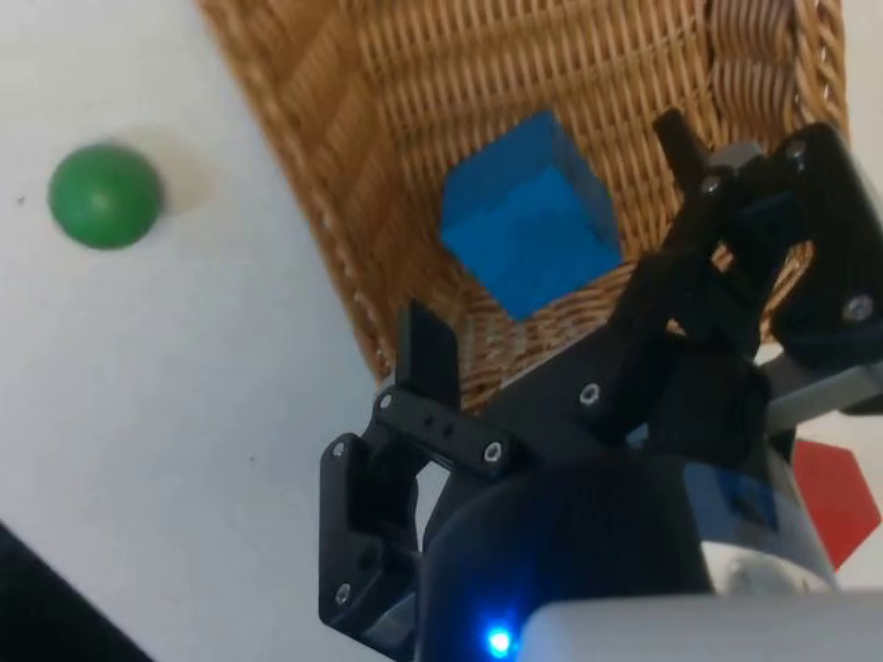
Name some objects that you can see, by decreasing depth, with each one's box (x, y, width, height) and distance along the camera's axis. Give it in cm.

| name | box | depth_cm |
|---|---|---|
| red block | [793, 441, 87, 127] | 42.7 |
| green ball | [50, 145, 113, 105] | 33.8 |
| brown wicker basket | [199, 0, 650, 407] | 32.6 |
| blue cube | [442, 112, 180, 209] | 29.7 |

